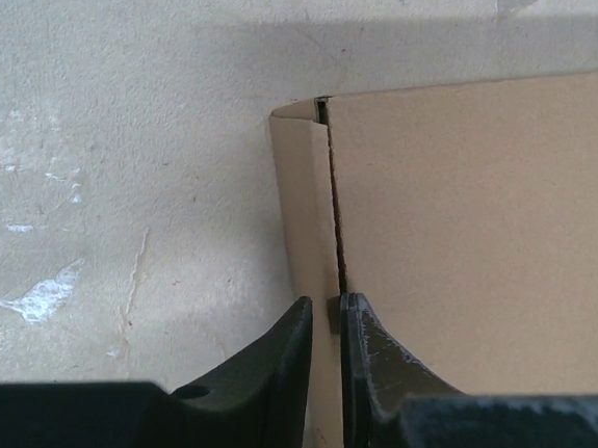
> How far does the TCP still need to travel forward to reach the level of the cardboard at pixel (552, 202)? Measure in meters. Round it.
0.04 m
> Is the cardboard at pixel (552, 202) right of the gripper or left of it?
right
